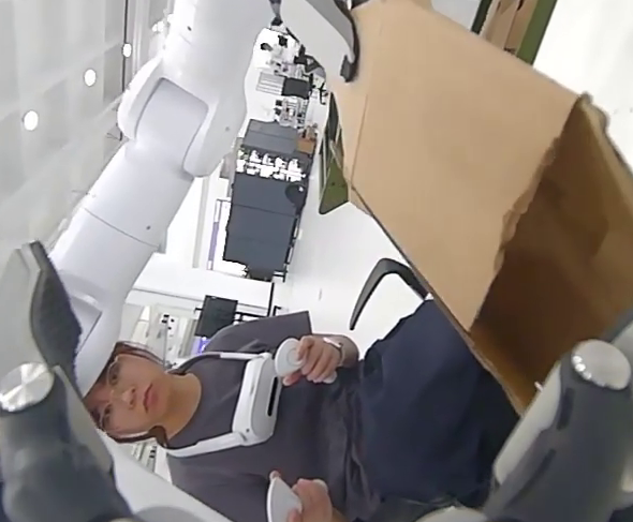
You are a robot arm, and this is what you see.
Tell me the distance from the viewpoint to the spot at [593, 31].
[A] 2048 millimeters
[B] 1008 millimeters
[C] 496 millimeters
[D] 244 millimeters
C

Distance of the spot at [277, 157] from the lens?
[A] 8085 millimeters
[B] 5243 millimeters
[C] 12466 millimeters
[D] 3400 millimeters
B

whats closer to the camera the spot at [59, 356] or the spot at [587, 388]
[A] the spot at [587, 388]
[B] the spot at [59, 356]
A

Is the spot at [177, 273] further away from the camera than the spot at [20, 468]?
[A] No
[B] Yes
B

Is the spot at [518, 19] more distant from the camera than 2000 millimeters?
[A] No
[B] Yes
A

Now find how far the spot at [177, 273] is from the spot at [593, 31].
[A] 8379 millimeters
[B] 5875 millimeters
B

